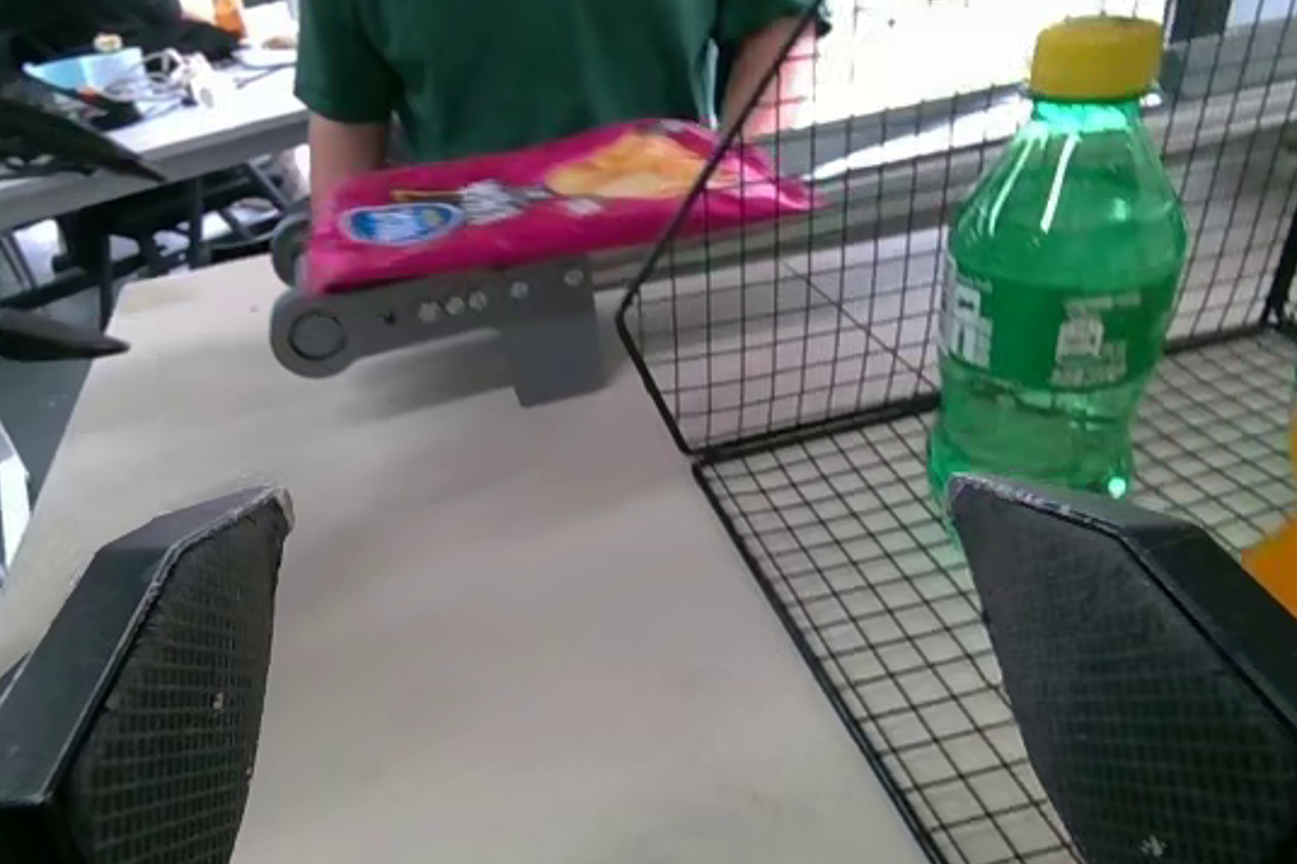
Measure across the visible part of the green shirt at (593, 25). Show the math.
Actual span: about 47.1 cm
Opposite edges: (303, 25), (765, 25)
Apparent span = 765 - 303 = 462 px
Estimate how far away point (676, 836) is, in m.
0.256
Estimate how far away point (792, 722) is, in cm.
28.2
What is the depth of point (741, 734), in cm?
28.1
